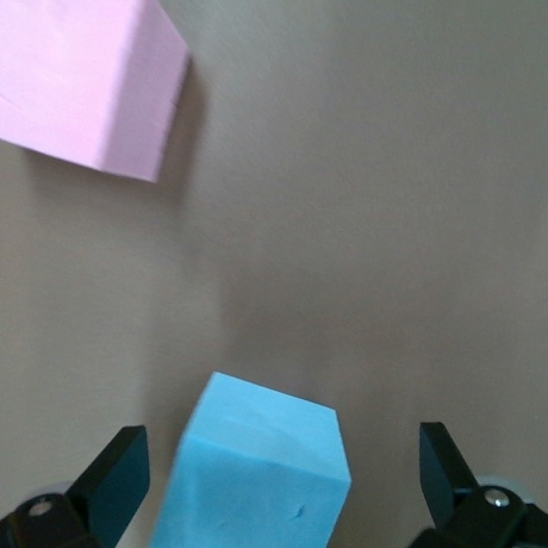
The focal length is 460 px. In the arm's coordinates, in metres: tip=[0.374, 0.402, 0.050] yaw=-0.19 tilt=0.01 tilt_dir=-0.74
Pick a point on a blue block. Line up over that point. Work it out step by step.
Blue block: pixel (260, 479)
Going straight down, the gripper lands at: (289, 376)
Offset right in the image ≈ -0.008 m
Offset up in the image ≈ -0.013 m
Image right, in the arm's axes = (cos(yaw), sin(yaw)) = (cos(-0.19), sin(-0.19)) = (0.982, -0.189)
Image up, in the arm's axes = (-sin(yaw), cos(yaw)) = (0.189, 0.982)
Move = offset right × image right + offset up × image up = -0.008 × (0.982, -0.189) + (-0.013) × (0.189, 0.982) = (-0.010, -0.011) m
Target = tip + move = (0.374, 0.402) + (-0.010, -0.011) = (0.364, 0.391) m
Length of the move = √((-0.010)² + (-0.011)²) = 0.015 m
Lined up before moving (within 0.02 m)? 0.015 < 0.02, so yes
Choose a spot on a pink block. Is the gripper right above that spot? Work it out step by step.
Pink block: pixel (62, 66)
Going straight down, the gripper lands at: (289, 376)
Offset right in the image ≈ -0.067 m
Offset up in the image ≈ 0.125 m
Image right, in the arm's axes = (cos(yaw), sin(yaw)) = (cos(-0.19), sin(-0.19)) = (0.982, -0.189)
Image up, in the arm's axes = (-sin(yaw), cos(yaw)) = (0.189, 0.982)
Move = offset right × image right + offset up × image up = -0.067 × (0.982, -0.189) + 0.125 × (0.189, 0.982) = (-0.042, 0.135) m
Target = tip + move = (0.374, 0.402) + (-0.042, 0.135) = (0.332, 0.537) m
Length of the move = √((-0.042)² + 0.135²) = 0.141 m
Lined up (within 0.02 m)? 0.141 ≥ 0.02, so no
